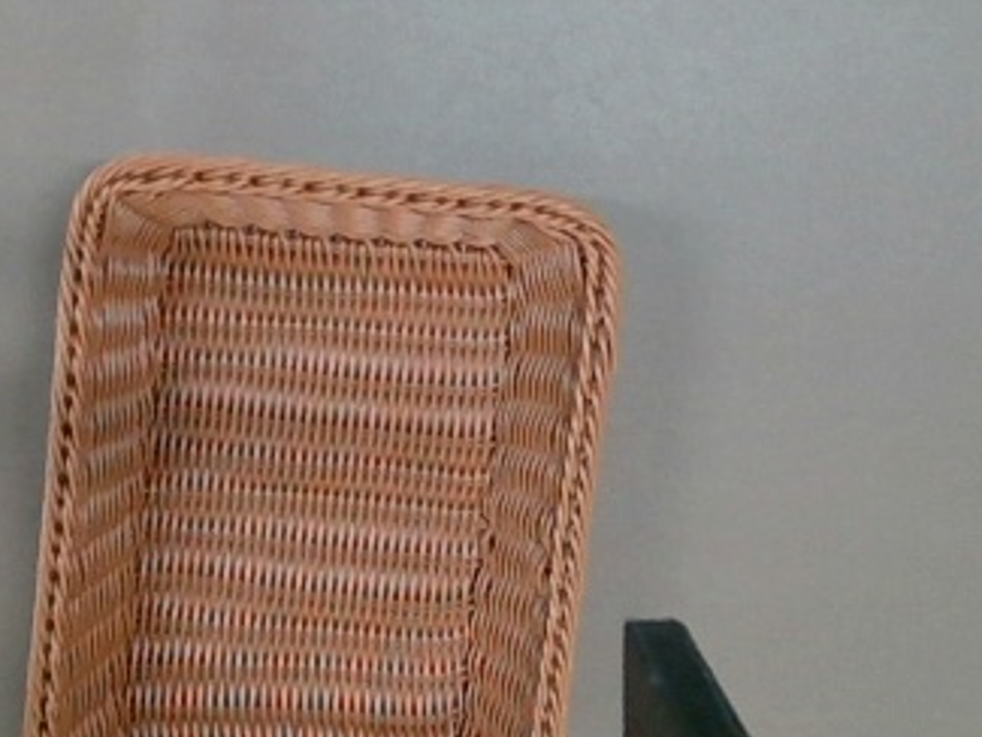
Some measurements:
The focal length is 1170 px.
Prompt: Tell me if the tool tip is pointed at the basket at [333, 379] with no more than 30 mm of miss.
Response: nope

Prompt: Ignoring left-right and up-down, how far ahead of the fingers along the gripper's axis is the basket at [333, 379]?
Response: approximately 401 mm

